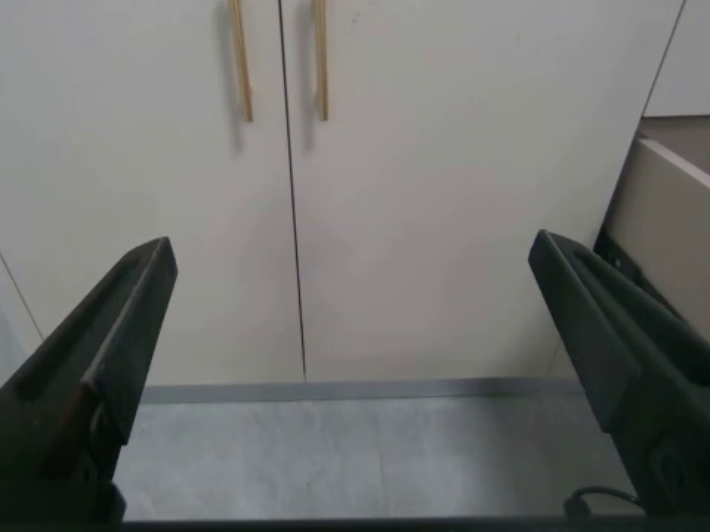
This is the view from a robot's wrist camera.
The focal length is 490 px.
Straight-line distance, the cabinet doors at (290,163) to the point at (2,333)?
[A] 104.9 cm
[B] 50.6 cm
[B]
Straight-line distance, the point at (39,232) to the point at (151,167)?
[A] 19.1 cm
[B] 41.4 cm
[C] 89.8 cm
[A]
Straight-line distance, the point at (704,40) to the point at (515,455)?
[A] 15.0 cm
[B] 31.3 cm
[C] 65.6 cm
[C]
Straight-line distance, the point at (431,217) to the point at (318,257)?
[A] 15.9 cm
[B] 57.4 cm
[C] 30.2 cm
[A]
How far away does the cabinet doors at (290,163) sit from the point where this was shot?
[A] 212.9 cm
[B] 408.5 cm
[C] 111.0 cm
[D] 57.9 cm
[D]
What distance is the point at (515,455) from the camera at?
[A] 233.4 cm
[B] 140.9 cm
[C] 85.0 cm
[C]
